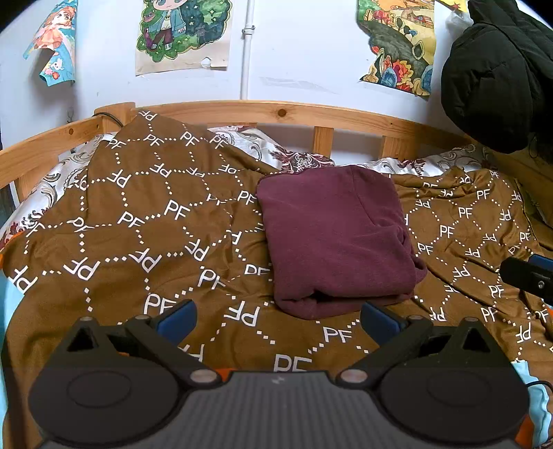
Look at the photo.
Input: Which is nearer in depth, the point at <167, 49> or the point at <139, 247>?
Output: the point at <139, 247>
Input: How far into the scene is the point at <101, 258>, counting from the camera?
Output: 21.6 cm
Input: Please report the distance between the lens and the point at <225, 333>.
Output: 21.6 cm
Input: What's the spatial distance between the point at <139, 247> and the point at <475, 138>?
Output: 65.1 cm
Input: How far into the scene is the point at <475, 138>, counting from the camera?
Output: 40.7 cm
